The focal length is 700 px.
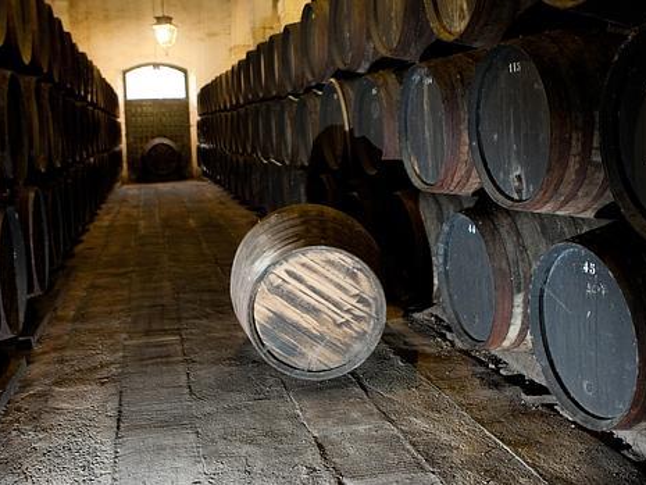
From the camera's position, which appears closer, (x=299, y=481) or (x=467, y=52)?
(x=299, y=481)

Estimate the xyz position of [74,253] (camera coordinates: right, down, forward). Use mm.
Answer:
(-2632, 118, 7386)

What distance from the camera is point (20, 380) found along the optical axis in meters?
3.60

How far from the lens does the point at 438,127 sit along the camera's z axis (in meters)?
3.80

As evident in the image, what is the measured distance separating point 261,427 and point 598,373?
1.36 meters

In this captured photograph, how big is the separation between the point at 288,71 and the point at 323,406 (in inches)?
188

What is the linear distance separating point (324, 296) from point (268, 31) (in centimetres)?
1386

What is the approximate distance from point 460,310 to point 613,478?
1.28m

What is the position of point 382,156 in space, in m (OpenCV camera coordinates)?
(0.41, -0.59, 4.82)

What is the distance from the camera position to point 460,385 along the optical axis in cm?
342

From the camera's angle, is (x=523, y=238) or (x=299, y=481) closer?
(x=299, y=481)

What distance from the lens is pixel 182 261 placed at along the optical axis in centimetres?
690

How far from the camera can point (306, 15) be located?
628 centimetres

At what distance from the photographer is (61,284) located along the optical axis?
19.2 feet

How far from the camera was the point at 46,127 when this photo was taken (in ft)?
17.7

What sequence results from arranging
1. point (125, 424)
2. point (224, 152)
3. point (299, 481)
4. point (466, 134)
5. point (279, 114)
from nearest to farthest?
1. point (299, 481)
2. point (125, 424)
3. point (466, 134)
4. point (279, 114)
5. point (224, 152)

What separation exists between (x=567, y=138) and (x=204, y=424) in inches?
73.4

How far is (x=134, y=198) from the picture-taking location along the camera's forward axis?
550 inches

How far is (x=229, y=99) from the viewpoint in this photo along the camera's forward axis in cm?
1252

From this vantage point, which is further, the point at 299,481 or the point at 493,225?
the point at 493,225

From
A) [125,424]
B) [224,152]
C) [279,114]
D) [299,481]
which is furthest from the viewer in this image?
[224,152]

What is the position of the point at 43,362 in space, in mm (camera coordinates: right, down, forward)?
(-1558, 666, 3888)

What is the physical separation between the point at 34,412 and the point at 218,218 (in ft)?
23.3
